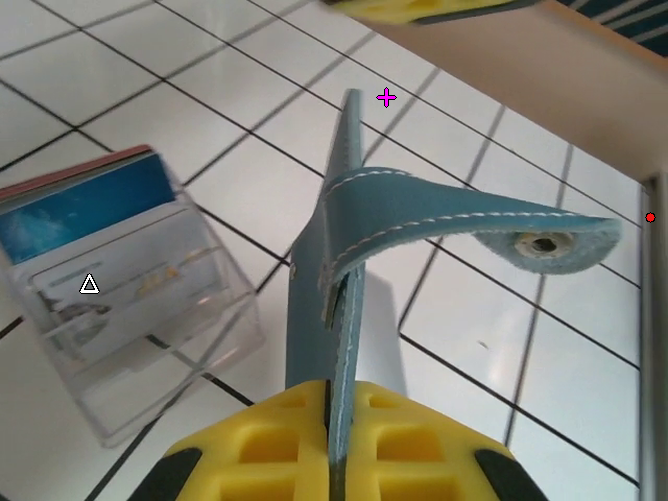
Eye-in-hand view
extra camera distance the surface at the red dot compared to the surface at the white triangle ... 28 cm
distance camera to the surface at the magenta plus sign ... 48 cm
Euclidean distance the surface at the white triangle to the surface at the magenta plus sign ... 38 cm
